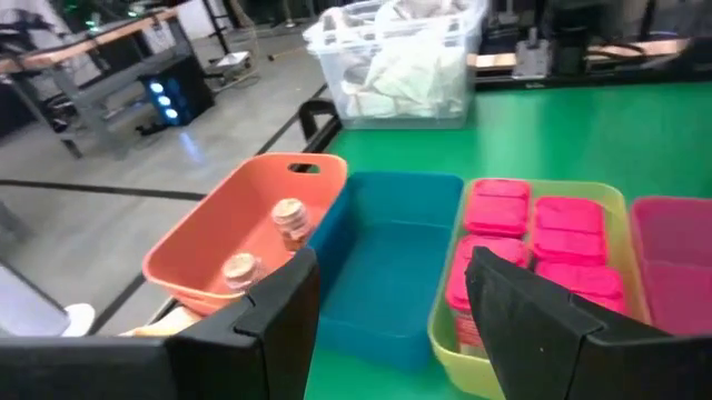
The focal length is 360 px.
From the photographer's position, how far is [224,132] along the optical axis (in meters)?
3.358

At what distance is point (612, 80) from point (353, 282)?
612 millimetres

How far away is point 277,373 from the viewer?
6.6cm

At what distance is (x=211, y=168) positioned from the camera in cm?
282.9

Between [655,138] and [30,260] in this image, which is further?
[30,260]

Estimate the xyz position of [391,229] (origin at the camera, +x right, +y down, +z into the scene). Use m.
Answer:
(0.038, 0.030, 0.429)

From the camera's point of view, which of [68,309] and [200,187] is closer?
[68,309]

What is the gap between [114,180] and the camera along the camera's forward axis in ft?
10.101

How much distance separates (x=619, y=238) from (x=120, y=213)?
297.9cm

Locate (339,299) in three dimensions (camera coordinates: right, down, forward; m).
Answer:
(-0.019, 0.096, 0.361)

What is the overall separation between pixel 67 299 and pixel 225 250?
2165 mm

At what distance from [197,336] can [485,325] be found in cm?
6.8

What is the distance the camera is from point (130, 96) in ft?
13.549

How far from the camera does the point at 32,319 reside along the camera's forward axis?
1463 millimetres

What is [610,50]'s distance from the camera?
2.295 feet

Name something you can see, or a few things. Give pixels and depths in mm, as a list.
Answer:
- trays (389,267): 381 mm

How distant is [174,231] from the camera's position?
14.41 inches

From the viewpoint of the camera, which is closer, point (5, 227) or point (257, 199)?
point (257, 199)
